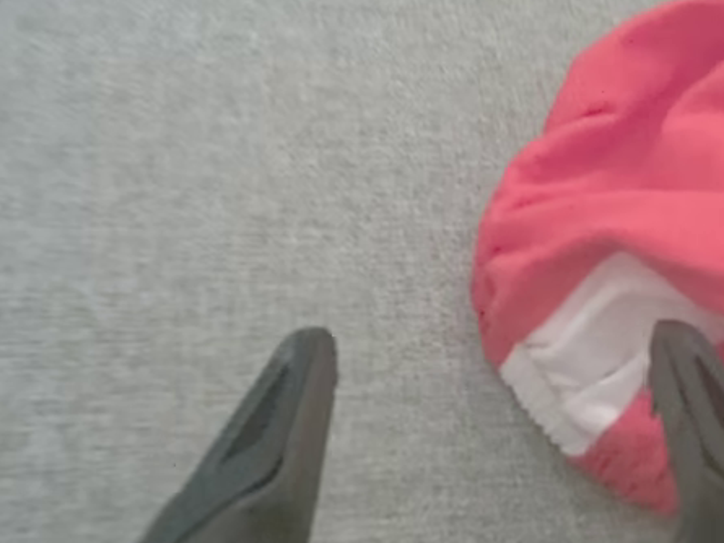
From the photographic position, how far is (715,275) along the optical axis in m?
0.101

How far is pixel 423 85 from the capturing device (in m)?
0.186

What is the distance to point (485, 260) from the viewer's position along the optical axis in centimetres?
13.8

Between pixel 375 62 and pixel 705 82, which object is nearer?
pixel 705 82

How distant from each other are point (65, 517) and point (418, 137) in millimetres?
101

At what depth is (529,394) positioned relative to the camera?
136 millimetres

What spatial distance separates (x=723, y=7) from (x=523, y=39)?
0.071 m

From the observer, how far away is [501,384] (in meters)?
0.146

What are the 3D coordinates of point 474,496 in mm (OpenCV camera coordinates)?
(19, 39, 135)

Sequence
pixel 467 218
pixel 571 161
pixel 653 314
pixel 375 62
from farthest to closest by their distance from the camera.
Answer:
pixel 375 62
pixel 467 218
pixel 571 161
pixel 653 314

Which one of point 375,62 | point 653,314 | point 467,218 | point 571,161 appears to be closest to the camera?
point 653,314

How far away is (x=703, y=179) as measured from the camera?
4.79 inches

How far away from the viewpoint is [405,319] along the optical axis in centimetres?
15.1

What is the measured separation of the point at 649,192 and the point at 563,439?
0.151 feet

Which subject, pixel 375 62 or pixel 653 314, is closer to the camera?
pixel 653 314

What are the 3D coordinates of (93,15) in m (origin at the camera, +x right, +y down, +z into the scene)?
(-0.059, -0.058, 0.189)

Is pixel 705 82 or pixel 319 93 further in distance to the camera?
pixel 319 93

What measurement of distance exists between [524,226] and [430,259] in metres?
0.033

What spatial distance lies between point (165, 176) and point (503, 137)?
0.239 feet

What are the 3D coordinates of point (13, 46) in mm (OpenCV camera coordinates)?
(-73, -48, 182)

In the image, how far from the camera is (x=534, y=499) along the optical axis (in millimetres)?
135

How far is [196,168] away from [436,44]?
0.222 feet

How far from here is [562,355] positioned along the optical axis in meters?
0.123
